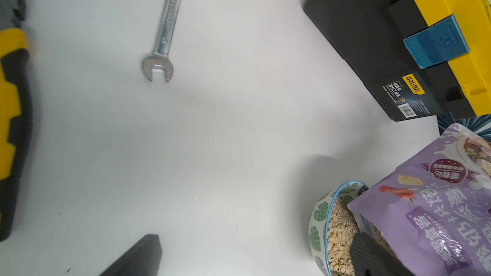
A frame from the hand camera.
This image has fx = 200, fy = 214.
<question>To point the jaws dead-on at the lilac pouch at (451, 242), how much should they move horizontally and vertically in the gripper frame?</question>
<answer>Right 19.2 cm, down 9.4 cm</answer>
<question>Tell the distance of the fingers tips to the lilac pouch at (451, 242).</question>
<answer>~22.3 cm</answer>
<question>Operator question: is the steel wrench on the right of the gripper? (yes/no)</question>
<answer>No</answer>
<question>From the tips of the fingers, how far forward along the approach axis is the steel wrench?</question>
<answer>~13.2 cm</answer>
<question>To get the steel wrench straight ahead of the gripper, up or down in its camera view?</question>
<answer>Up</answer>
